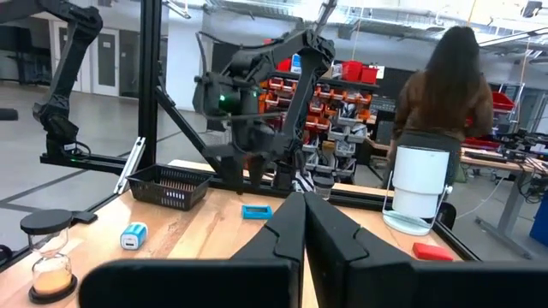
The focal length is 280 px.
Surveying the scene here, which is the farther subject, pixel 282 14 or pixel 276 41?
pixel 282 14

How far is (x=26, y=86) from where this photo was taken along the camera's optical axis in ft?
14.890

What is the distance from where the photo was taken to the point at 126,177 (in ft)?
1.925

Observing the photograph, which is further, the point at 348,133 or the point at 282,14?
the point at 282,14

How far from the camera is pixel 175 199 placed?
0.579 meters

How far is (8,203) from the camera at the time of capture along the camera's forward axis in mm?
1946

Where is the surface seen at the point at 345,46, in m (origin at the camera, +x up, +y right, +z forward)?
(1.735, 1.121, 4.425)

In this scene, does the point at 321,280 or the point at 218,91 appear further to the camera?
the point at 218,91

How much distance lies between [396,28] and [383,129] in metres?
3.022

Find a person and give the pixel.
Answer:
(449, 94)

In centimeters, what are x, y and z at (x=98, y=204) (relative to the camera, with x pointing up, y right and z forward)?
(-10.1, -35.8, 55.6)

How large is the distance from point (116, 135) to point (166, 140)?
2.026ft

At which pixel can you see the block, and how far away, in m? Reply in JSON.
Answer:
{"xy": [255, 212], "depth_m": 0.596}

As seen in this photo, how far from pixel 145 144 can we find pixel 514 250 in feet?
9.882

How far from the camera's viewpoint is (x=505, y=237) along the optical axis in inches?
96.18

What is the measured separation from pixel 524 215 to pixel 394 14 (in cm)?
313.7

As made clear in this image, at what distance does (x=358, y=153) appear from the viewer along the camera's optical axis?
2343mm

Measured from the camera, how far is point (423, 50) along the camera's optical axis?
4.416 metres

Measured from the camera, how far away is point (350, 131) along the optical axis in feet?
7.315
